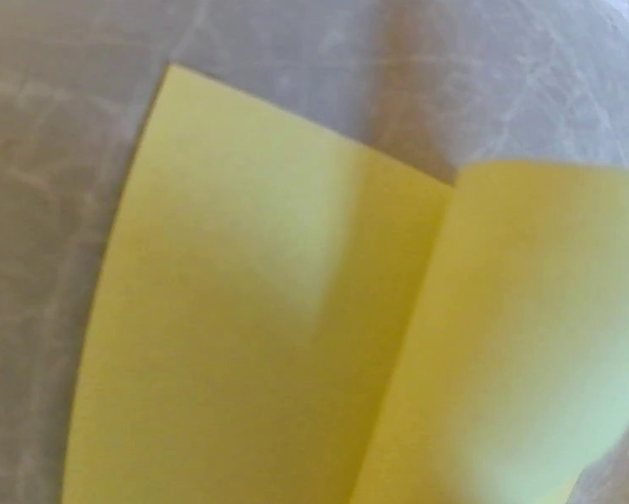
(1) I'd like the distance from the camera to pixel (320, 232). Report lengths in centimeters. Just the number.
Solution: 6.4
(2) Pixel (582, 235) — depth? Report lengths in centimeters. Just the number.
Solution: 8.5
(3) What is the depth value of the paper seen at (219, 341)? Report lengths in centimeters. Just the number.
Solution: 6.1
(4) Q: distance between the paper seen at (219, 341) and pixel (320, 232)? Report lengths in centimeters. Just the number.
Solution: 1.7
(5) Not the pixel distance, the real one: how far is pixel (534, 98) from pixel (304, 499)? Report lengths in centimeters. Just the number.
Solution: 6.5
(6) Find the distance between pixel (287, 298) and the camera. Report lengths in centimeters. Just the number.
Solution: 6.4
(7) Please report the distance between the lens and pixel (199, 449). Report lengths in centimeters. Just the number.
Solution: 6.3
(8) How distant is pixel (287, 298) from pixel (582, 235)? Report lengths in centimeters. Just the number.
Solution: 5.2
